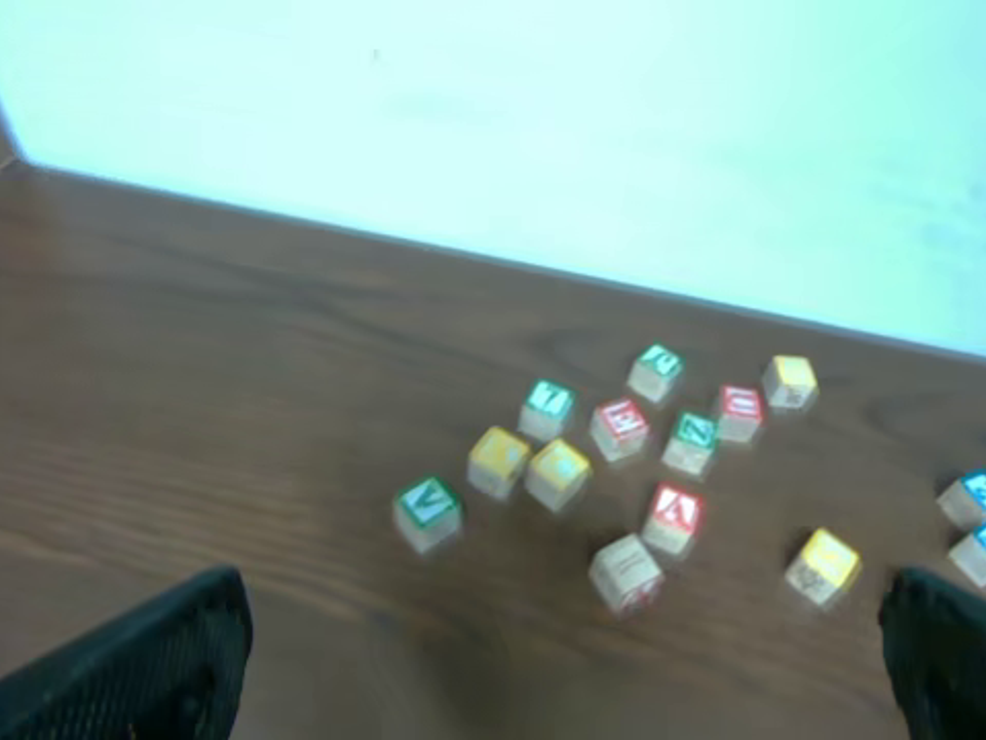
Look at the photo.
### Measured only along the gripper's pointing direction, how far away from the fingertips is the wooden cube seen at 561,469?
I'd say 298 millimetres.

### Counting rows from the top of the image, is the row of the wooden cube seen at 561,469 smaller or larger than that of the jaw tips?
The row number is smaller for the wooden cube seen at 561,469.

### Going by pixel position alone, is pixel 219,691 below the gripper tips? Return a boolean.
True.

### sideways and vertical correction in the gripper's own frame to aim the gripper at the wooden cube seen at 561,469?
Move 1 millimetre right and 181 millimetres down.

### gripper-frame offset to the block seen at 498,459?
Move the gripper 41 millimetres left, 174 millimetres down and 299 millimetres forward.

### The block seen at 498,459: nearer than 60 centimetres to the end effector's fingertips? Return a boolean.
true

